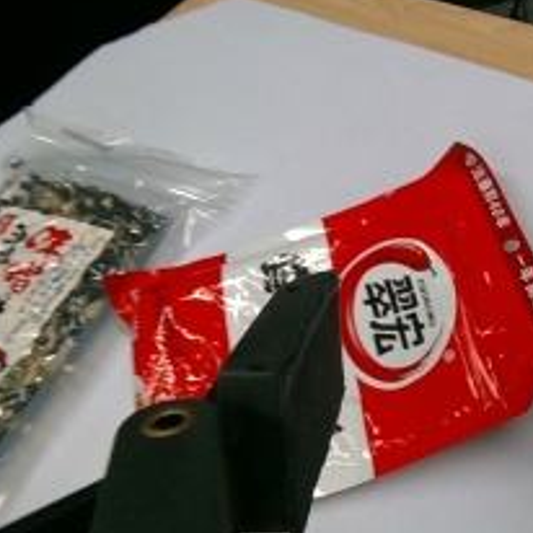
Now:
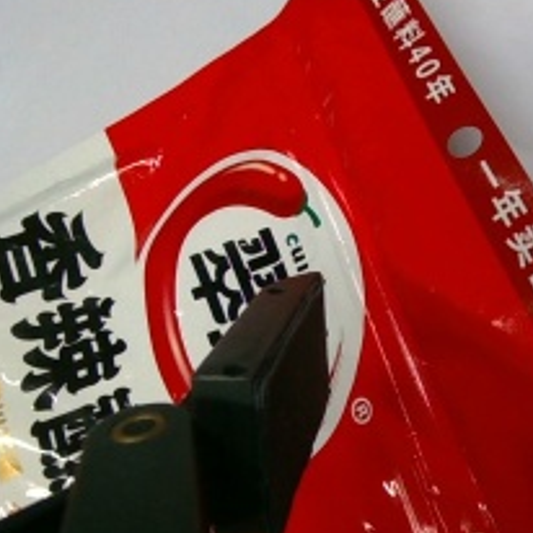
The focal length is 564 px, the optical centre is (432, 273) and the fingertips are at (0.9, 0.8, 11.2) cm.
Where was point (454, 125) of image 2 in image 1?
[507, 238]
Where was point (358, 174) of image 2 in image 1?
[458, 255]
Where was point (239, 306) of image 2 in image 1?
[387, 310]
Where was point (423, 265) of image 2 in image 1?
[485, 296]
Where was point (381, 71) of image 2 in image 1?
[474, 209]
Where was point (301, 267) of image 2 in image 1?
[424, 295]
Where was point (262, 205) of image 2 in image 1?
[406, 264]
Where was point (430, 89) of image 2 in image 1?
[498, 221]
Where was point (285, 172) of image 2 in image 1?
[421, 250]
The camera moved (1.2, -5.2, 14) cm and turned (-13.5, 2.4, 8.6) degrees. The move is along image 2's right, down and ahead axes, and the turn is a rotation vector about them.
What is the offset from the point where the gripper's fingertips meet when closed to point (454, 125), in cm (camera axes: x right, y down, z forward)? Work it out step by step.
Match in image 1: (507, 238)
Lens distortion: small, but there's too little parallax to triangulate reliably
Depth ≈ 12.5 cm
Right of the camera = (x − centre x) × depth / focal length = (454 − 432) × 12.5 / 564 = 0.5 cm
Down from the camera = (y − centre y) × depth / focal length = (125 − 273) × 12.5 / 564 = -3.3 cm
From the fingertips = (right, down, depth) − fingertips = (0.5, -3.3, 12.5) − (0.9, 0.8, 11.2) = (-0.4, -4.1, 1.3) cm
Would the fingertips close on that exact spot? no
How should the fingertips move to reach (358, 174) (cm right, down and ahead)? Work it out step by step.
Match in image 1: (458, 255)
Lens distortion: small
Corrected for the turn = (458, 255) rotated by (13.5, -2.4, -8.6) degrees = (422, 117)
Disparity in x = 422 − 358 = 64 px
Pixels from centre = 422 − 432 = -10 px
Depth = (focal length × move right − pixels from centre × move ahead) / disparity = (564 × 1.2 − (-10) × 14) / 64 = (676.8 − (-140)) / 64 = 816.8 / 64 = 12.8 cm
Right of the camera = (x − centre x) × depth / focal length = (358 − 432) × 12.8 / 564 = -1.7 cm
Down from the camera = (y − centre y) × depth / focal length = (174 − 273) × 12.8 / 564 = -2.2 cm
From the fingertips = (right, down, depth) − fingertips = (-1.7, -2.2, 12.8) − (0.9, 0.8, 11.2) = (-2.6, -3.0, 1.6) cm
Would the fingertips close on that exact spot? no
